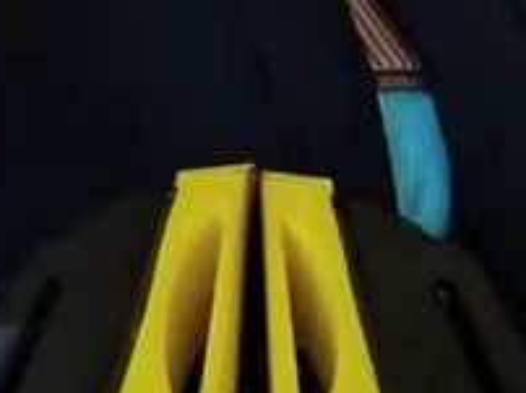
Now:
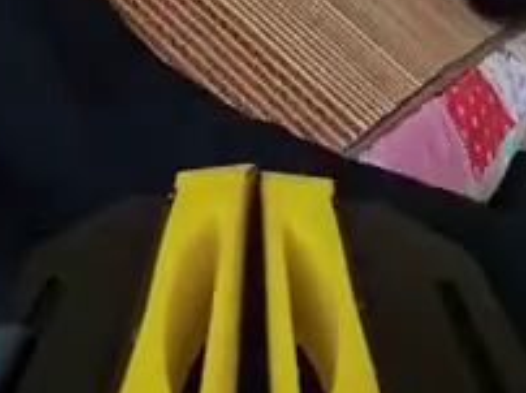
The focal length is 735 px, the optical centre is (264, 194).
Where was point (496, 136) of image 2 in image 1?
out of view
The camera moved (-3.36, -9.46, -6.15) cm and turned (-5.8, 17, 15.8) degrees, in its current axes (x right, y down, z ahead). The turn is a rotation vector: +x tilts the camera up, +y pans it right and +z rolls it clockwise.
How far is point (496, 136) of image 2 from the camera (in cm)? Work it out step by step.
Match in image 1: out of view, so can't triangulate
Depth by eye: about 57.7 cm
